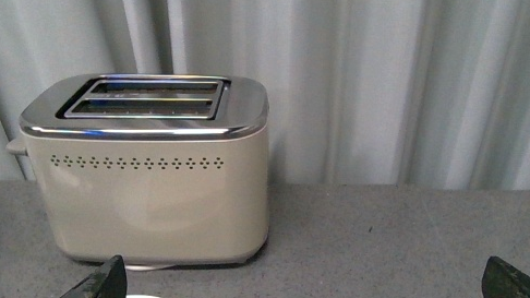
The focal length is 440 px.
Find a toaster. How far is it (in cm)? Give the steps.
Position in the image: (148, 164)
Edge pixels: (34, 171), (266, 171)
Size in pixels = 266 − 34 = 232 px
Physical size ≈ 23.7 cm
Depth = focal length × physical size ÷ size in pixels = 440 × 23.7 ÷ 232 = 44.9 cm
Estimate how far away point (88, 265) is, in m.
0.51
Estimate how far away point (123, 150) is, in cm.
41.3
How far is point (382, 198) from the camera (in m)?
0.63
